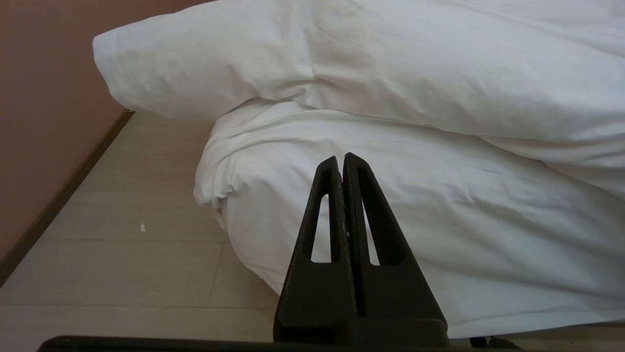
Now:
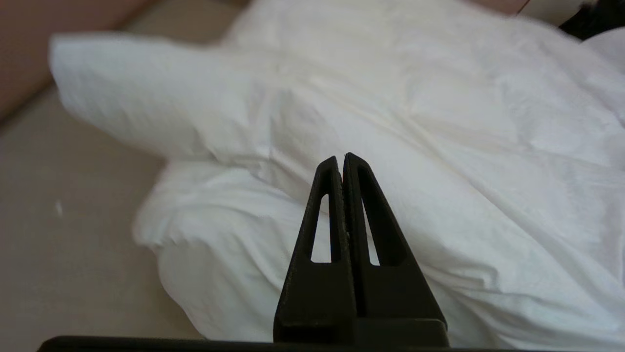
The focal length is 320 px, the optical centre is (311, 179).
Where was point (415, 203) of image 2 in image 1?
[500, 63]
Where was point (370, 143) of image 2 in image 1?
[423, 16]
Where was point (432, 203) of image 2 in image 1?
[524, 58]
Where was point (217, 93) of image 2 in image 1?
[243, 21]
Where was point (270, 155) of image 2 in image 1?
[314, 73]
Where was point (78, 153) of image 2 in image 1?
[149, 179]
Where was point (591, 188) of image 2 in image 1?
out of view
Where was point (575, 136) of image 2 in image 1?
out of view
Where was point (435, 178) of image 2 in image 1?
[518, 34]
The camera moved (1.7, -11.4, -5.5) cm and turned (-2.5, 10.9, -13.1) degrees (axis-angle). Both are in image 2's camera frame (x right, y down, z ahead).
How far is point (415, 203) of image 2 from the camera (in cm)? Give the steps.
Match in image 1: (500, 63)
Lens distortion: small
Corrected for the turn = (500, 63) rotated by (2.5, -10.9, 13.1) degrees = (448, 95)
Parallax in y = 95 - 203 = -108 px
Pixels from centre = 95 - 179 = -84 px
Depth = (focal length * move down - pixels from centre * move ahead) / parallax = (320 * (-11.4) - (-84) * (-5.5)) / (-108) = (-3648 - 462) / (-108) = -4110 / (-108) = 38.1 cm
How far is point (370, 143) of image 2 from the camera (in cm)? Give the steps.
Match in image 1: (423, 16)
Lens distortion: small
Corrected for the turn = (423, 16) rotated by (2.5, -10.9, 13.1) degrees = (394, 30)
Parallax in y = 30 - 143 = -113 px
Pixels from centre = 30 - 179 = -149 px
Depth = (focal length * move down - pixels from centre * move ahead) / parallax = (320 * (-11.4) - (-149) * (-5.5)) / (-113) = (-3648 - 819.5) / (-113) = -4467.5 / (-113) = 39.5 cm
